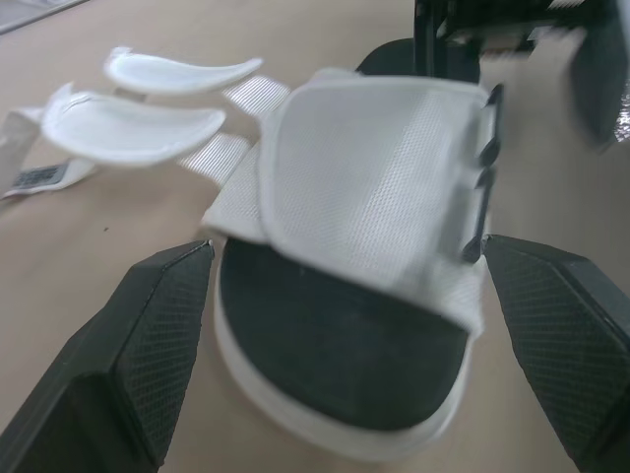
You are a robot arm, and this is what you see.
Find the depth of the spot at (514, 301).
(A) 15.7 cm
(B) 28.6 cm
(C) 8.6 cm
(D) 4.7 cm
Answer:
C
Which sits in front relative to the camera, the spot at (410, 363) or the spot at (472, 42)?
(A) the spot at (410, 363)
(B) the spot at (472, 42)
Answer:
A
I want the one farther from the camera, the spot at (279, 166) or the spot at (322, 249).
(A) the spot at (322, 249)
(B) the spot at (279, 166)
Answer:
B
